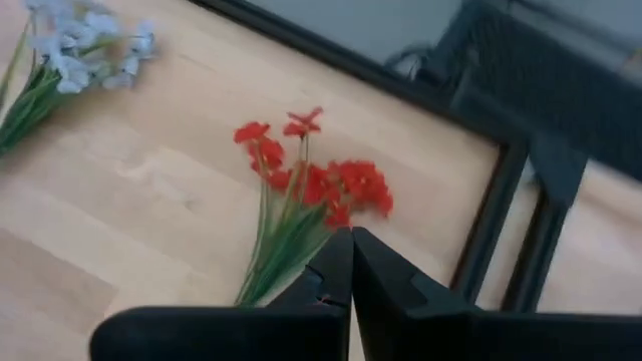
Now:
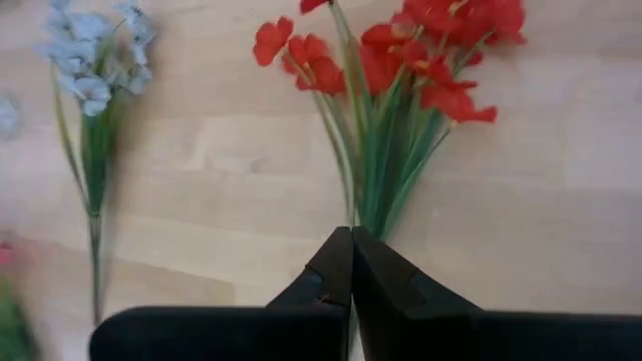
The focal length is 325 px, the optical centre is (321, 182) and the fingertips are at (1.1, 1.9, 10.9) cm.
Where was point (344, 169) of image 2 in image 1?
[258, 242]
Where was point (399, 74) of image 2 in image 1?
[322, 201]
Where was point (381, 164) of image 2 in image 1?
[283, 253]
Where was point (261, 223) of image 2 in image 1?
[172, 248]
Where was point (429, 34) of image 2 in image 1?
[346, 187]
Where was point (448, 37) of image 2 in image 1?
[354, 195]
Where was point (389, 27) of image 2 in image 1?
[328, 171]
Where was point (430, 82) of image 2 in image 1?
[334, 216]
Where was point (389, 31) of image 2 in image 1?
[325, 174]
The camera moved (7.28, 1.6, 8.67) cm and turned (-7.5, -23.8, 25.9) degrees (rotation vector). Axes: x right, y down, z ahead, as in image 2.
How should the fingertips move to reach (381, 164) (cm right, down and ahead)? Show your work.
Same point in image 1: (283, 253)
Lens distortion: small
Corrected for the turn = (283, 253) rotated by (7.5, 23.8, -25.9) degrees = (443, 191)
Shift in x = 443 - 381 = 62 px
Pixels from centre = 443 - 321 = 122 px
Depth = (focal length × move right - pixels from centre × move ahead) / shift = (325 × 7.28 - 122 × 8.67) / 62 = (2366 - 1057.74) / 62 = 1308.26 / 62 = 21.1 cm
Right of the camera = (x - centre x) × depth / focal length = (381 - 321) × 21.1 / 325 = 3.9 cm
Down from the camera = (y - centre y) × depth / focal length = (164 - 182) × 21.1 / 325 = -1.2 cm
From the fingertips = (right, down, depth) - fingertips = (3.9, -1.2, 21.1) - (1.1, 1.9, 10.9) = (2.8, -3.1, 10.2) cm
Would the fingertips close on that exact spot? no
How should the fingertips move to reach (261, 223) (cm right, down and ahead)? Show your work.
Same point in image 1: (172, 248)
Lens distortion: small
Corrected for the turn = (172, 248) rotated by (7.5, 23.8, -25.9) degrees = (343, 226)
Shift in x = 343 - 261 = 82 px
Pixels from centre = 343 - 321 = 22 px
Depth = (focal length × move right - pixels from centre × move ahead) / shift = (325 × 7.28 - 22 × 8.67) / 82 = (2366 - 190.74) / 82 = 2175.26 / 82 = 26.5 cm
Right of the camera = (x - centre x) × depth / focal length = (261 - 321) × 26.5 / 325 = -4.9 cm
Down from the camera = (y - centre y) × depth / focal length = (223 - 182) × 26.5 / 325 = 3.3 cm
From the fingertips = (right, down, depth) - fingertips = (-4.9, 3.3, 26.5) - (1.1, 1.9, 10.9) = (-6.0, 1.4, 15.6) cm
Would the fingertips close on that exact spot? no
